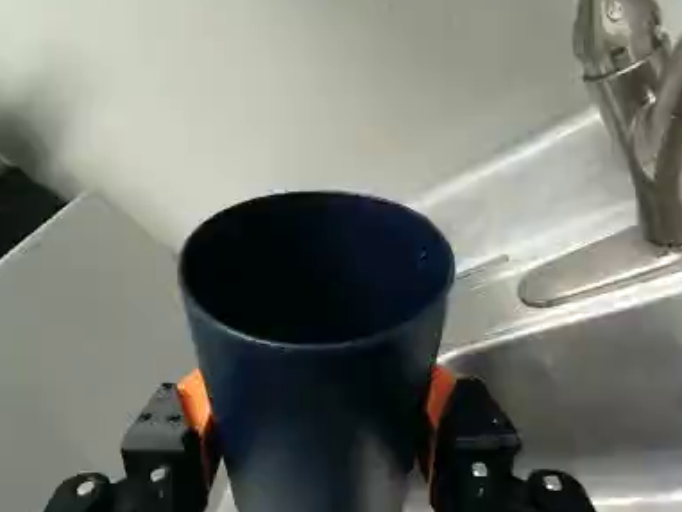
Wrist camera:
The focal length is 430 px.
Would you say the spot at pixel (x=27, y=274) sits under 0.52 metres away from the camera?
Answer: yes
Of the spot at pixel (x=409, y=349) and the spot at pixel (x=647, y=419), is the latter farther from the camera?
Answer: yes
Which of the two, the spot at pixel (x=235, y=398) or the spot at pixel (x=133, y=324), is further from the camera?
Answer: the spot at pixel (x=133, y=324)
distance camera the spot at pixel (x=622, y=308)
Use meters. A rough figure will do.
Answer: 0.34 metres
